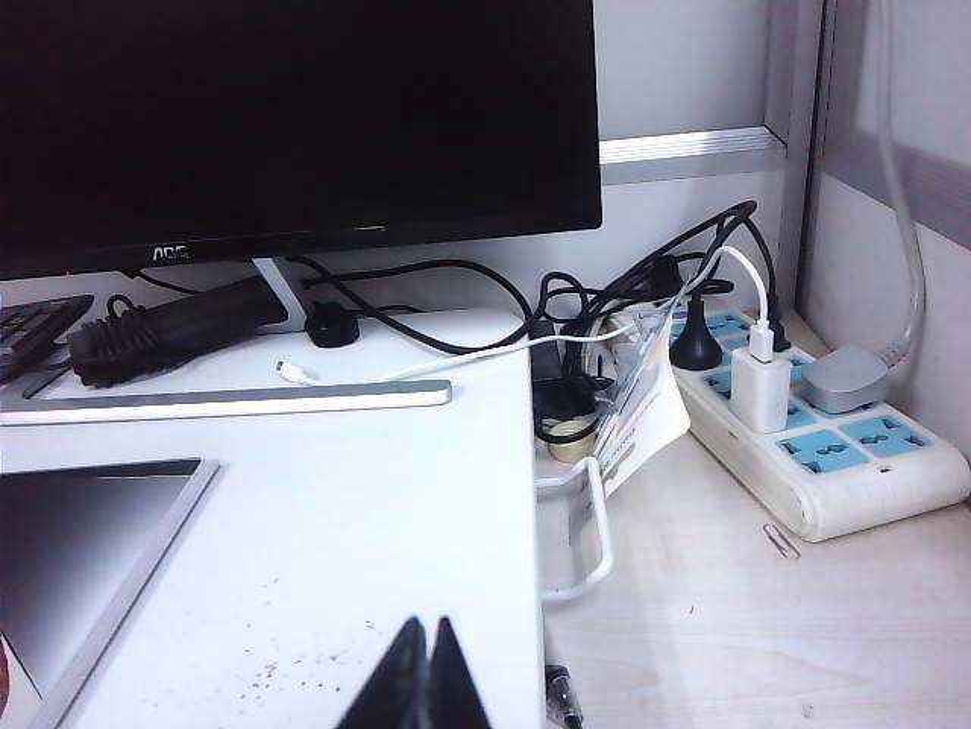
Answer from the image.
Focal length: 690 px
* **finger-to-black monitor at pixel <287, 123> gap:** 37.3 cm
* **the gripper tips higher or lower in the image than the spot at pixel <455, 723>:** higher
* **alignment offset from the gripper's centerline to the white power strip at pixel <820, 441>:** right by 18.3 cm, down by 15.5 cm
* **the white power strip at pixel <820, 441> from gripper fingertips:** 34.2 cm
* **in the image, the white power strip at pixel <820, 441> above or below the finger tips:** above
